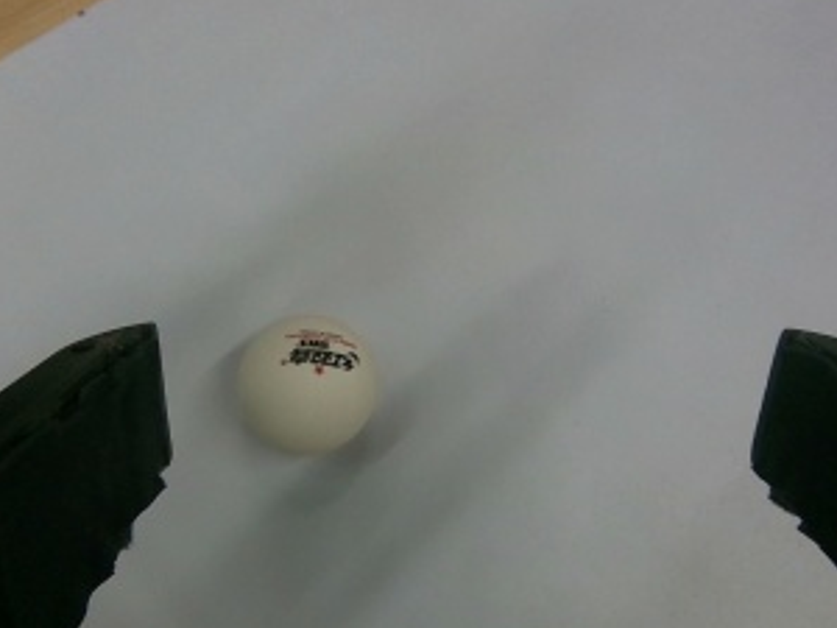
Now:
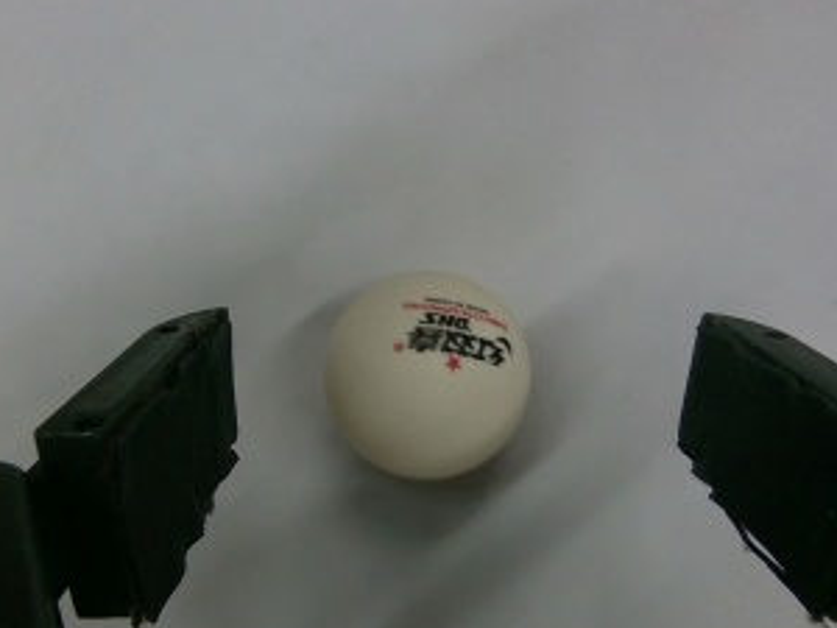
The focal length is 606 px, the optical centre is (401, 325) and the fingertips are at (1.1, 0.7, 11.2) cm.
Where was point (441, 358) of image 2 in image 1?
[311, 367]
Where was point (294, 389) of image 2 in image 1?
[217, 407]
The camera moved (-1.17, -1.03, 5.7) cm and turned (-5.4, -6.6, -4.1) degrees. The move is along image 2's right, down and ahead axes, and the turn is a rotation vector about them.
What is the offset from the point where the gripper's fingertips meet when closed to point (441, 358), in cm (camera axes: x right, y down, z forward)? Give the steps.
Match in image 1: (311, 367)
Lens distortion: small
Without the rotation = (311, 367) rotated by (5.4, 6.6, 4.1) degrees = (381, 306)
Parallax in x = 381 − 441 = -60 px
Pixels from centre = 381 − 401 = -20 px
Depth = (focal length × move right − pixels from centre × move ahead) / parallax = (606 × (-1.17) − (-20) × 5.7) / (-60) = (-709.02 − (-114)) / (-60) = -595.02 / (-60) = 9.9 cm
Right of the camera = (x − centre x) × depth / focal length = (441 − 401) × 9.9 / 606 = 0.7 cm
Down from the camera = (y − centre y) × depth / focal length = (358 − 325) × 9.9 / 606 = 0.5 cm
Offset = (right, down, depth) − fingertips = (0.7, 0.5, 9.9) − (1.1, 0.7, 11.2) = (-0.4, -0.2, -1.3) cm
Between the fingers? yes
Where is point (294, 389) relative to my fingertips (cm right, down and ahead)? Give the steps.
Match in image 1: (217, 407)
Lens distortion: small
Without the rotation = (217, 407) rotated by (5.4, 6.6, 4.1) degrees = (289, 338)
Parallax in y = 338 − 389 = -51 px
Pixels from centre = 338 − 325 = 13 px
Depth = (focal length × move down − pixels from centre × move ahead) / parallax = (606 × (-1.03) − 13 × 5.7) / (-51) = (-624.18 − 74.1) / (-51) = -698.28 / (-51) = 13.7 cm
Right of the camera = (x − centre x) × depth / focal length = (294 − 401) × 13.7 / 606 = -2.4 cm
Down from the camera = (y − centre y) × depth / focal length = (389 − 325) × 13.7 / 606 = 1.4 cm
Offset = (right, down, depth) − fingertips = (-2.4, 1.4, 13.7) − (1.1, 0.7, 11.2) = (-3.5, 0.7, 2.5) cm
Between the fingers? no
